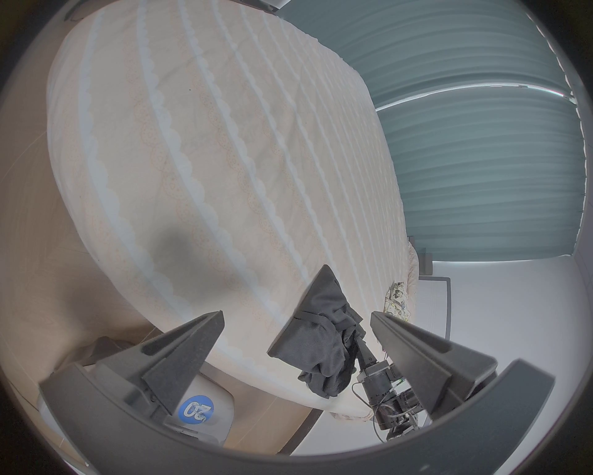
[request] What's the distance to the spot at pixel <216, 165> from the camera position?
[reply] About 15.4 centimeters.
[request] I need to know if the spot at pixel <266, 168> is closer than 10 centimeters to the camera. Yes or no?
[reply] No.
[request] Measure how far the spot at pixel <282, 112> and the spot at pixel <216, 165> are from each other.
[reply] About 16.6 centimeters.
[request] Is the spot at pixel <282, 112> out past 17 centimeters from the camera? Yes or no?
[reply] Yes.
[request] In this picture, how far from the camera is the spot at pixel <430, 323>?
[reply] About 105.1 centimeters.
[request] How far is the spot at pixel <309, 151> from where the picture was taken?
[reply] About 27.6 centimeters.
